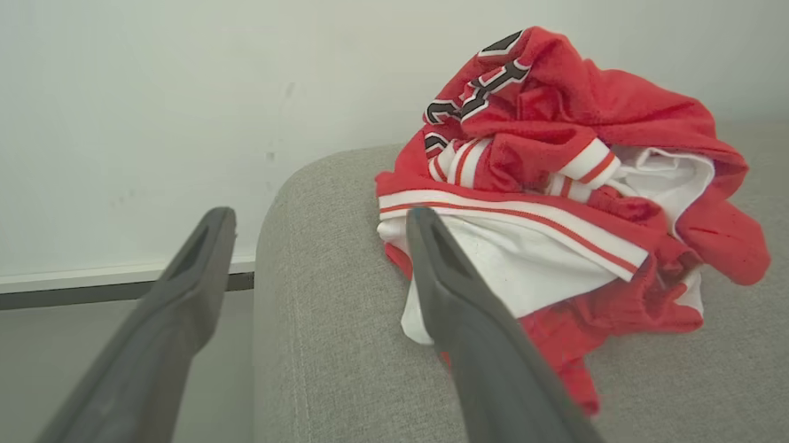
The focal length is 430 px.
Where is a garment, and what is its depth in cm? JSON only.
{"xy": [569, 164], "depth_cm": 19.7}
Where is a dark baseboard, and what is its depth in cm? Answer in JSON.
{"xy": [124, 291], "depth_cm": 66.6}
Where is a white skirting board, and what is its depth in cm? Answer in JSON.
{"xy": [92, 277], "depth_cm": 64.4}
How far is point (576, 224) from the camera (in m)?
0.202
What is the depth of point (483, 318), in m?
0.076
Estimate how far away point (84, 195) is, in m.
0.570
